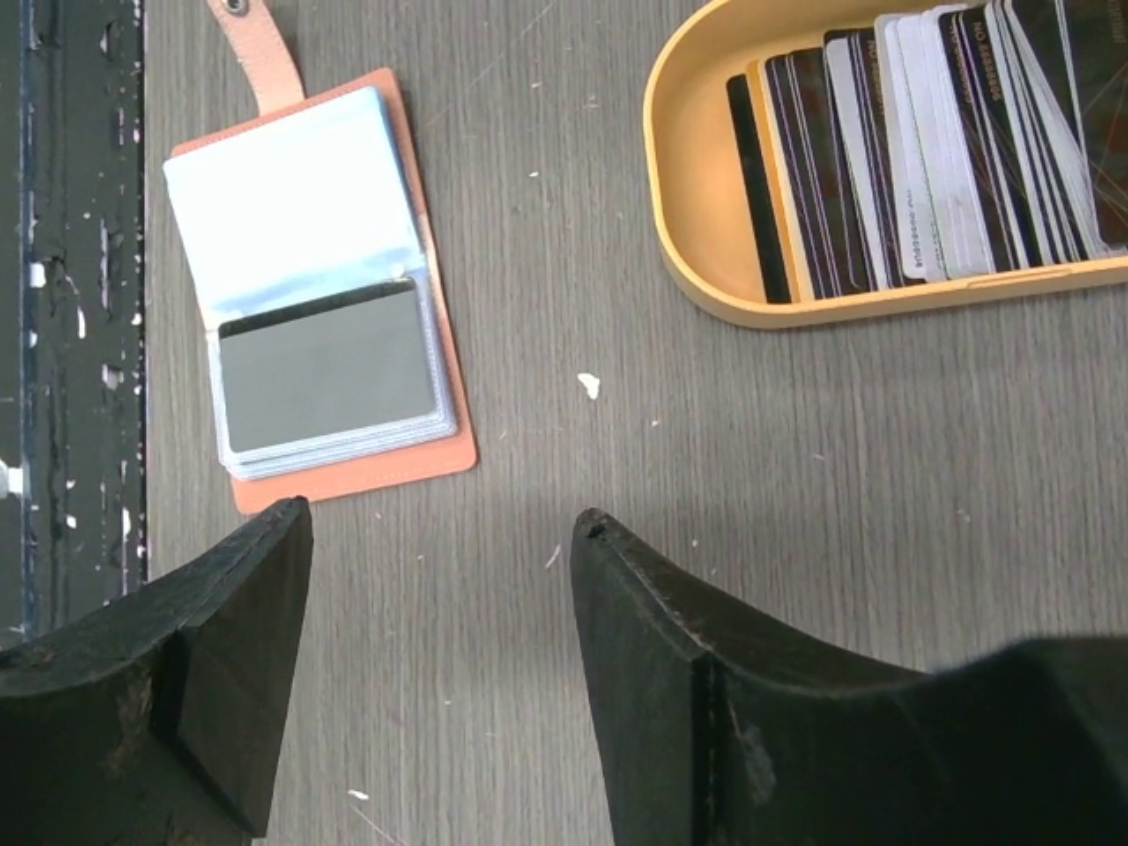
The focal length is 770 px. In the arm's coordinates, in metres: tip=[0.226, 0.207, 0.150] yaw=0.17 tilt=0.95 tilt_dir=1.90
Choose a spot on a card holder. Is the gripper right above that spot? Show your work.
Card holder: pixel (323, 307)
Where the gripper would land: (526, 501)
Error right in the image ≈ -0.076 m
Error up in the image ≈ 0.075 m
Image right, in the arm's axes = (cos(yaw), sin(yaw)) = (cos(0.17), sin(0.17)) = (0.986, 0.169)
Image up, in the arm's axes = (-sin(yaw), cos(yaw)) = (-0.169, 0.986)
Move = error right × image right + error up × image up = -0.076 × (0.986, 0.169) + 0.075 × (-0.169, 0.986) = (-0.088, 0.061) m
Goal = tip + move = (0.226, 0.207) + (-0.088, 0.061) = (0.138, 0.268) m
Distance to move = √((-0.088)² + 0.061²) = 0.107 m
Lined up (within 0.02 m)? 0.107 ≥ 0.02, so no
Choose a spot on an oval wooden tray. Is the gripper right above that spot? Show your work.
Oval wooden tray: pixel (707, 192)
Where the gripper would land: (526, 501)
Error right in the image ≈ 0.067 m
Error up in the image ≈ 0.108 m
Image right, in the arm's axes = (cos(yaw), sin(yaw)) = (cos(0.17), sin(0.17)) = (0.986, 0.169)
Image up, in the arm's axes = (-sin(yaw), cos(yaw)) = (-0.169, 0.986)
Move = error right × image right + error up × image up = 0.067 × (0.986, 0.169) + 0.108 × (-0.169, 0.986) = (0.048, 0.118) m
Goal = tip + move = (0.226, 0.207) + (0.048, 0.118) = (0.274, 0.325) m
Distance to move = √(0.048² + 0.118²) = 0.127 m
Lined up (within 0.02 m)? 0.127 ≥ 0.02, so no
